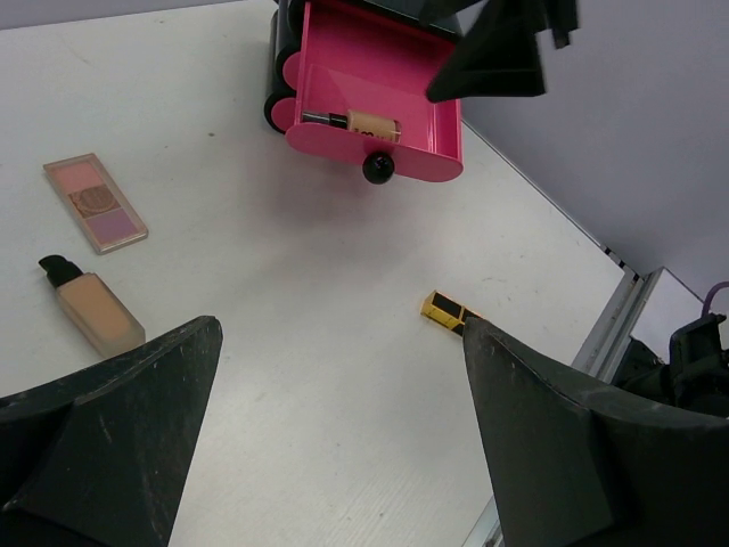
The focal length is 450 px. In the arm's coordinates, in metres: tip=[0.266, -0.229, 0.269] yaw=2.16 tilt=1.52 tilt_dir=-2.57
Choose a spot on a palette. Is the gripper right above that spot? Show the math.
Palette: at (84, 185)
Going straight down, the gripper lands at: (231, 480)
Error right in the image ≈ -0.179 m
Error up in the image ≈ 0.239 m
Image right, in the arm's axes = (cos(yaw), sin(yaw)) = (cos(2.16), sin(2.16)) = (-0.556, 0.831)
Image up, in the arm's axes = (-sin(yaw), cos(yaw)) = (-0.831, -0.556)
Move = error right × image right + error up × image up = -0.179 × (-0.556, 0.831) + 0.239 × (-0.831, -0.556) = (-0.099, -0.282) m
Goal = tip + move = (0.266, -0.229) + (-0.099, -0.282) = (0.167, -0.511) m
Distance to move = √((-0.099)² + (-0.282)²) = 0.299 m
Lined up (within 0.02 m)? 0.299 ≥ 0.02, so no
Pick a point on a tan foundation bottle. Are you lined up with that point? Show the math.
Tan foundation bottle: at (360, 122)
Going straight down, the gripper lands at: (231, 480)
Error right in the image ≈ 0.047 m
Error up in the image ≈ 0.281 m
Image right, in the arm's axes = (cos(yaw), sin(yaw)) = (cos(2.16), sin(2.16)) = (-0.556, 0.831)
Image up, in the arm's axes = (-sin(yaw), cos(yaw)) = (-0.831, -0.556)
Move = error right × image right + error up × image up = 0.047 × (-0.556, 0.831) + 0.281 × (-0.831, -0.556) = (-0.260, -0.117) m
Goal = tip + move = (0.266, -0.229) + (-0.260, -0.117) = (0.006, -0.346) m
Distance to move = √((-0.260)² + (-0.117)²) = 0.285 m
Lined up (within 0.02 m)? 0.285 ≥ 0.02, so no
